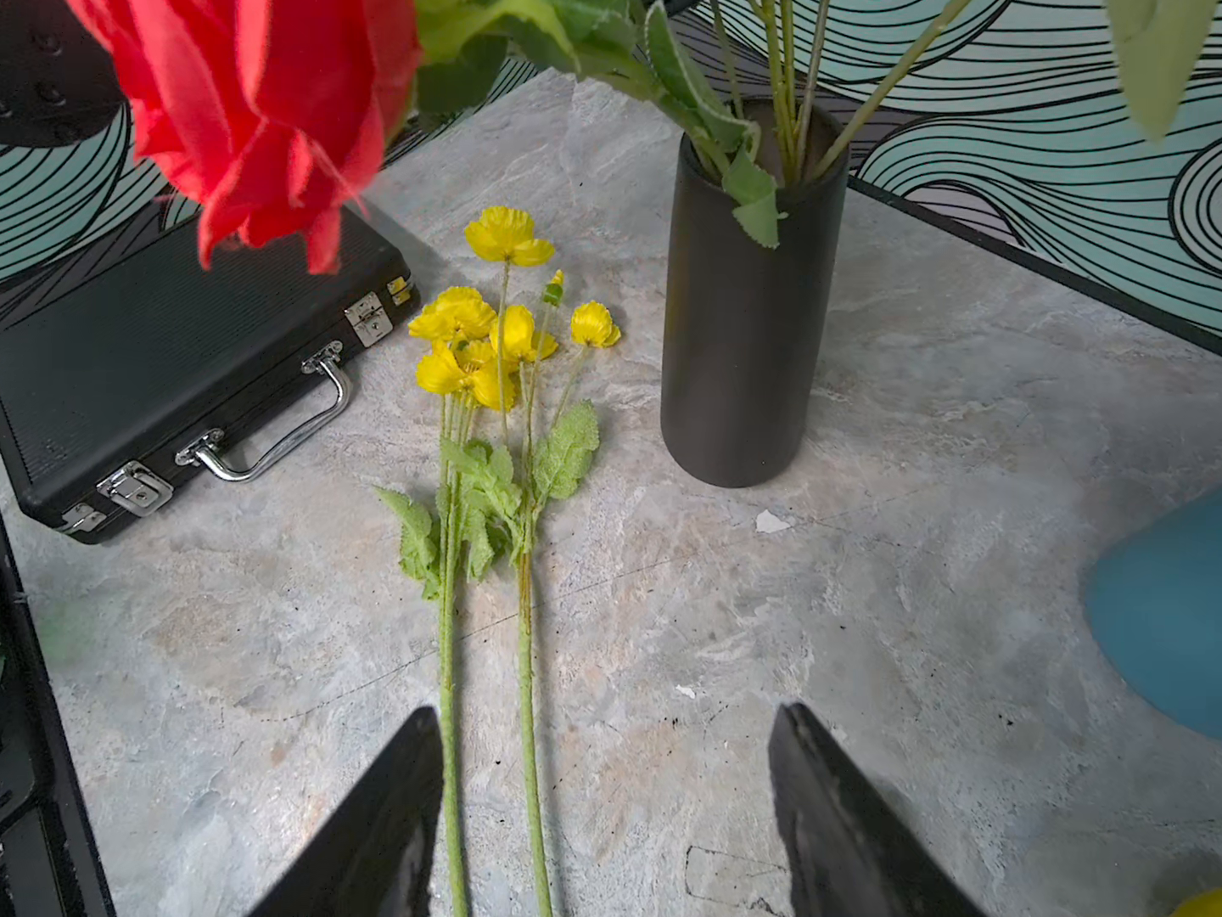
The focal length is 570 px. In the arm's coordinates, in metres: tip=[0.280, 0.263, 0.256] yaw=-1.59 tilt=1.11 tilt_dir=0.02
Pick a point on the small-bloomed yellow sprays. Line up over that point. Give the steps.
Small-bloomed yellow sprays: pixel (481, 323)
Going straight down, the gripper lands at: (636, 830)
Error right in the image ≈ -0.119 m
Error up in the image ≈ 0.330 m
Image right, in the arm's axes = (cos(yaw), sin(yaw)) = (cos(-1.59), sin(-1.59)) = (-0.019, -1.000)
Image up, in the arm's axes = (-sin(yaw), cos(yaw)) = (1.000, -0.019)
Move = error right · image right + error up · image up = -0.119 · (-0.019, -1.000) + 0.330 · (1.000, -0.019) = (0.332, 0.113) m
New position = tip + move = (0.280, 0.263) + (0.332, 0.113) = (0.612, 0.376) m
Distance to move = √(0.332² + 0.113²) = 0.351 m
Lined up before the move (within 0.02 m)? 0.351 ≥ 0.02, so no
